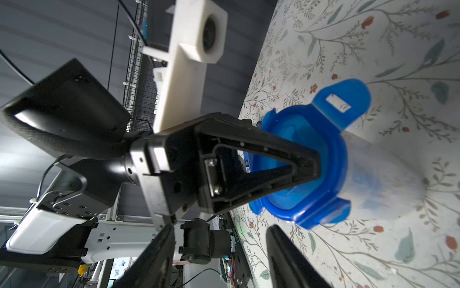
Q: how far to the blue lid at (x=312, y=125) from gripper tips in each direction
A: The blue lid at (x=312, y=125) is 6.2 cm to the right, 4.7 cm up and 4.4 cm forward.
